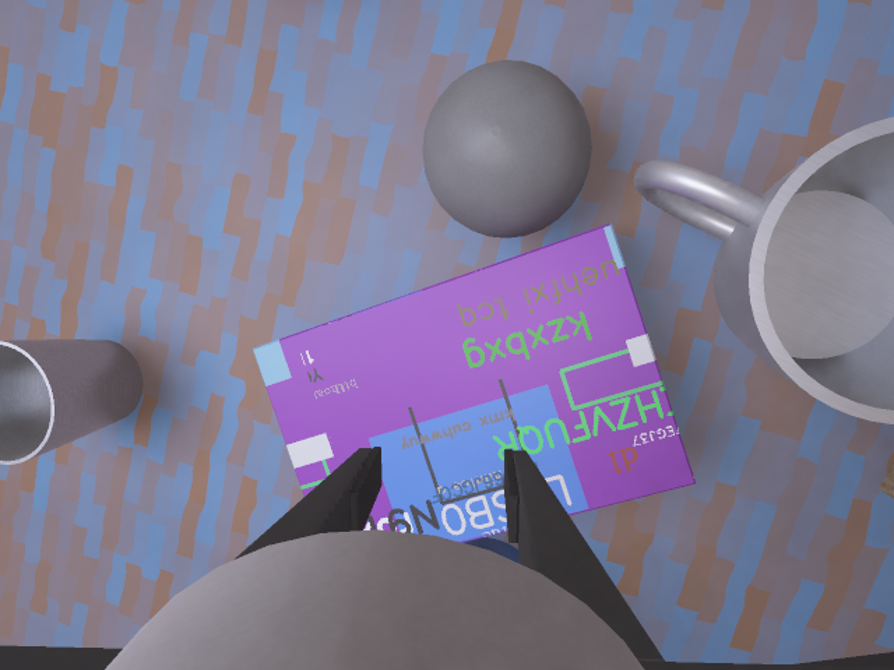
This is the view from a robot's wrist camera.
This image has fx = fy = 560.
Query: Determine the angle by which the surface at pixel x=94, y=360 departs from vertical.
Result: 6 deg
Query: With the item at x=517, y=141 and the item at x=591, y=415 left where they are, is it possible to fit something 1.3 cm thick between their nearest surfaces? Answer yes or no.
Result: no
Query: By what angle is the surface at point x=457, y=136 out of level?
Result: 24 deg
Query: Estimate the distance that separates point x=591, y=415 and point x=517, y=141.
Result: 10.6 cm
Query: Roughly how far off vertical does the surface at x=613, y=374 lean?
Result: 90 deg
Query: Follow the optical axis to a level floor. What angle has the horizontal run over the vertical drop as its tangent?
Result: 13 deg
